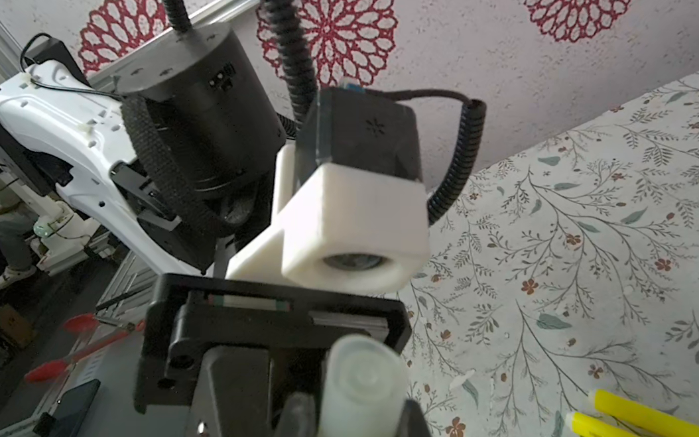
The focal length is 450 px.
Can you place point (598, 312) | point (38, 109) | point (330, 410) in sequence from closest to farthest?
1. point (330, 410)
2. point (38, 109)
3. point (598, 312)

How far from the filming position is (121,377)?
2.489ft

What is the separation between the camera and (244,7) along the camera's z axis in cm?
59.4

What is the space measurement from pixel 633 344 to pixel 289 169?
397 millimetres

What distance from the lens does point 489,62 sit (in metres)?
0.676

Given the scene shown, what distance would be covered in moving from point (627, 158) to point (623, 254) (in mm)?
156

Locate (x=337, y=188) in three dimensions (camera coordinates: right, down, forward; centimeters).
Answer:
(-0.3, -0.8, 11.1)

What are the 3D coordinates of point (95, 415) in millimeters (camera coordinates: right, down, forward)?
(-393, 280, 723)

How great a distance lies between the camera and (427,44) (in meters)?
0.660

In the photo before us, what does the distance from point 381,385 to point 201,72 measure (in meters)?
0.134

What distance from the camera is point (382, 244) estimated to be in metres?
0.114

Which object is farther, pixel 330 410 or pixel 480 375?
pixel 480 375

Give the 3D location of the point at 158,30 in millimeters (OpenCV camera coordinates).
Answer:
(-283, -264, 642)

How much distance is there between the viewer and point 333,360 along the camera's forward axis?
9.3cm

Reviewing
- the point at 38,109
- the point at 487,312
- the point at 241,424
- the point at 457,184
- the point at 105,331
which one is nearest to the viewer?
the point at 241,424

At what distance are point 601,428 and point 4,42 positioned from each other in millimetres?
859

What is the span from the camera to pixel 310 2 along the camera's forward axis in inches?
24.52

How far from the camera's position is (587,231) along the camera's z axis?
20.13 inches

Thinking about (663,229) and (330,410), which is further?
(663,229)

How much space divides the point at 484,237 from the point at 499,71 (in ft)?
0.875

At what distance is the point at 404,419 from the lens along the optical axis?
90mm

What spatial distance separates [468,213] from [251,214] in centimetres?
47.7

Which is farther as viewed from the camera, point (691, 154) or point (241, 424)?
point (691, 154)
